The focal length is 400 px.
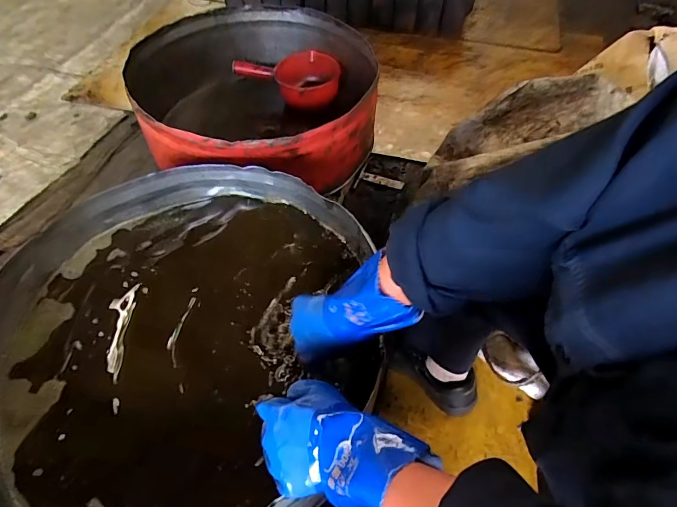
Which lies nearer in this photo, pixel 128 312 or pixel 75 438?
pixel 75 438

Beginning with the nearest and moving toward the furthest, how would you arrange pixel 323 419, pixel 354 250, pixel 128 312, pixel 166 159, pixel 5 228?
pixel 323 419
pixel 128 312
pixel 354 250
pixel 166 159
pixel 5 228

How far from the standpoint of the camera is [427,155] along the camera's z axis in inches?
47.96

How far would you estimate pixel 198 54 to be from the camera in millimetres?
1055

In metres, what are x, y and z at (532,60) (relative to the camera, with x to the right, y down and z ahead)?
(0.682, -0.681, 1.401)

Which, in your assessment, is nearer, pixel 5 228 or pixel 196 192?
pixel 196 192

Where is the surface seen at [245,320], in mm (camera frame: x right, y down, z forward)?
(-145, 106, 625)

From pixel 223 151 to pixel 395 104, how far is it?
77.7 centimetres

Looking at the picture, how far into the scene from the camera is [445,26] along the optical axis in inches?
58.70

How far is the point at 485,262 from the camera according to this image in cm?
36.7

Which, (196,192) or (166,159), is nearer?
(196,192)

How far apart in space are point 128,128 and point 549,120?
1206mm

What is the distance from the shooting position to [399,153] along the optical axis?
4.026 feet

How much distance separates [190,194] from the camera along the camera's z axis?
2.475 feet

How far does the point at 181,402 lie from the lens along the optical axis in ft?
1.758

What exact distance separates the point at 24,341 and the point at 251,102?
871 millimetres

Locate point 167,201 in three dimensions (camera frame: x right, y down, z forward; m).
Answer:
(-0.323, -0.098, 0.752)

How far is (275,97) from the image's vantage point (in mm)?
1204

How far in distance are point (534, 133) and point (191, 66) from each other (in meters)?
0.866

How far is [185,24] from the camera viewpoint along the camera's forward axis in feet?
3.259

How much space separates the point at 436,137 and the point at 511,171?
978mm

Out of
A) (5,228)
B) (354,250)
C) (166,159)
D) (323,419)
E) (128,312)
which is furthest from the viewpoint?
(5,228)

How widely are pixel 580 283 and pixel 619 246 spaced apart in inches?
1.35
